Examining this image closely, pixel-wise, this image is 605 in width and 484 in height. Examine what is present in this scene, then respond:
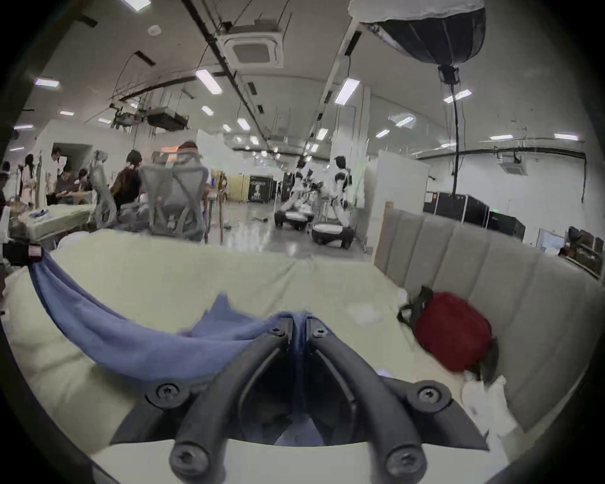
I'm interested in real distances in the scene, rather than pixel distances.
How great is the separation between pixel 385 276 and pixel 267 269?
0.574 meters

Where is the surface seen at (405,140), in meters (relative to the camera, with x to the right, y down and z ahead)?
(4.028, -3.996, 5.534)

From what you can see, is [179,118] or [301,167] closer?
[301,167]

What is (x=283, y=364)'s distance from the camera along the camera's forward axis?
0.247ft

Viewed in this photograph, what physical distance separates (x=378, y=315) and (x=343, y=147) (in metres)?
5.628

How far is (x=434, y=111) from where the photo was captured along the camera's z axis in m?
4.031

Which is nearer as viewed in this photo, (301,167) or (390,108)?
(301,167)

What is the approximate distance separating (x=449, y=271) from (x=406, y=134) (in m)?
7.417

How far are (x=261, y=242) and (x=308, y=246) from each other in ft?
2.350

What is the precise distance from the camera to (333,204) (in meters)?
2.891

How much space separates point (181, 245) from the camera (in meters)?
0.835

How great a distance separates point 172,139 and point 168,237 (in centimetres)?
649.8

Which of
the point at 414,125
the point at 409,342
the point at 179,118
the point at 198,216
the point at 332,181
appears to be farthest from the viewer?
the point at 414,125

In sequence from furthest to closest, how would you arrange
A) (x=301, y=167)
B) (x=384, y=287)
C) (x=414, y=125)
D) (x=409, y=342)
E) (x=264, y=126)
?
1. (x=264, y=126)
2. (x=414, y=125)
3. (x=301, y=167)
4. (x=384, y=287)
5. (x=409, y=342)

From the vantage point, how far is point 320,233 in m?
2.851

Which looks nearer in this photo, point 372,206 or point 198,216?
point 198,216

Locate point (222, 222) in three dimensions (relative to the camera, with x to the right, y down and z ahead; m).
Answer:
(-1.097, -0.265, 2.299)

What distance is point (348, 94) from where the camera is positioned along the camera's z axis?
316.7 cm

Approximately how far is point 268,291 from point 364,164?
11.878 ft

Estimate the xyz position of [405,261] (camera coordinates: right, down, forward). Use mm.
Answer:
(446, 82, 699)

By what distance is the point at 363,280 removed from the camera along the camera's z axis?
761 millimetres

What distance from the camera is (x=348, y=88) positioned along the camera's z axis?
9.556 feet

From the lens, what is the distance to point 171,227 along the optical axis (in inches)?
45.23
